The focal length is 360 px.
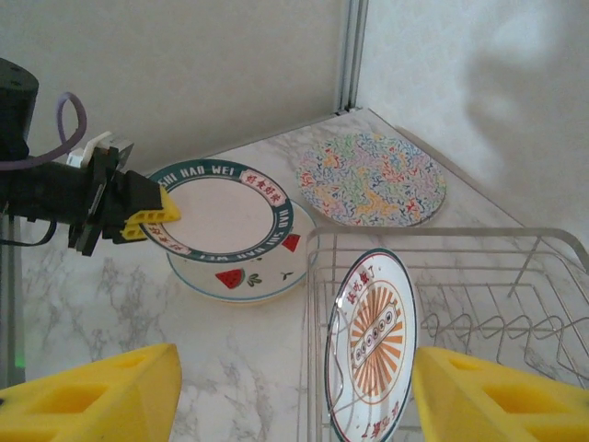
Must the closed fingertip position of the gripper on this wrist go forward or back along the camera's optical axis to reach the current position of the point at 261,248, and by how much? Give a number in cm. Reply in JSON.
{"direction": "forward", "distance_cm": 30.3}

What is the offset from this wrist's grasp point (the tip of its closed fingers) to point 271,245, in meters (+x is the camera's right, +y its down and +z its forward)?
(-0.026, -0.013, 0.305)

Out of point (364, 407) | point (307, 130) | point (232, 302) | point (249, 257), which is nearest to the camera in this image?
point (364, 407)

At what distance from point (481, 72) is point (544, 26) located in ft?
0.329

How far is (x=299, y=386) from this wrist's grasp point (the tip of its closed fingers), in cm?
34.5

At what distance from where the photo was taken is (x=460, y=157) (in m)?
0.629

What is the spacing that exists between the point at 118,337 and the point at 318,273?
27.0 cm

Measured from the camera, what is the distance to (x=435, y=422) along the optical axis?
0.261 ft

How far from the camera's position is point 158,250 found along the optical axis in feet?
1.777

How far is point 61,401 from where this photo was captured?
7.0 cm

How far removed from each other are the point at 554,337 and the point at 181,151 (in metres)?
0.693

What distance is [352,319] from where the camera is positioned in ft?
1.293

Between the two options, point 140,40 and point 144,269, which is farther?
point 140,40

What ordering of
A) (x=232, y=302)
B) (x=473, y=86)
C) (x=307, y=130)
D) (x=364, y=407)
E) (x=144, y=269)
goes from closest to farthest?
(x=364, y=407)
(x=232, y=302)
(x=144, y=269)
(x=473, y=86)
(x=307, y=130)

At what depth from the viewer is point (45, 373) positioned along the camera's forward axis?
0.417 metres

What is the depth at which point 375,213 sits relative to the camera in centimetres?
57.4

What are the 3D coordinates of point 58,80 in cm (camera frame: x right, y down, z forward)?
(-36.7, -22.3, 55.8)

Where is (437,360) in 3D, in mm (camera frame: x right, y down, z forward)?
(32, 30, 80)

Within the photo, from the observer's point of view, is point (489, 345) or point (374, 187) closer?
point (489, 345)

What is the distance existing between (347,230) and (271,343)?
171 millimetres

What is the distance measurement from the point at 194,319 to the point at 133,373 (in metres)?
0.410

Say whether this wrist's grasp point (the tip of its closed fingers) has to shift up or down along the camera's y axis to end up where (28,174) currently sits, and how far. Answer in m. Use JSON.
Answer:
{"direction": "up", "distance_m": 0.079}

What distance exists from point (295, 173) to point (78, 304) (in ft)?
1.298

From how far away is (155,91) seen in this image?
0.644 m

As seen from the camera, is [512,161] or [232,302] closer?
[232,302]

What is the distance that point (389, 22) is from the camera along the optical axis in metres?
0.667

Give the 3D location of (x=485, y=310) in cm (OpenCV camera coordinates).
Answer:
(24.8, 11.2, 46.6)
